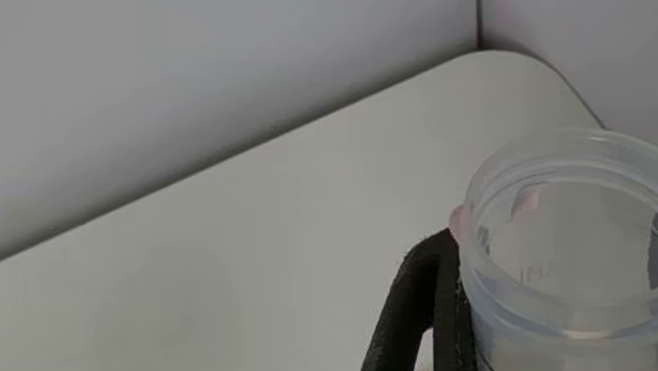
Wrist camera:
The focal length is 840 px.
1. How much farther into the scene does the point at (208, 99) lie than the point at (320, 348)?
The gap is 40 mm.
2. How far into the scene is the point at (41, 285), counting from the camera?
Its depth is about 283 mm.
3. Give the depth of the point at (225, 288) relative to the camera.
Somewhere near 270 mm.
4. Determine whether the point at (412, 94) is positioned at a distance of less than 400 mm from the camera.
Yes.
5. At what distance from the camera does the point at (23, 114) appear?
267 mm from the camera.
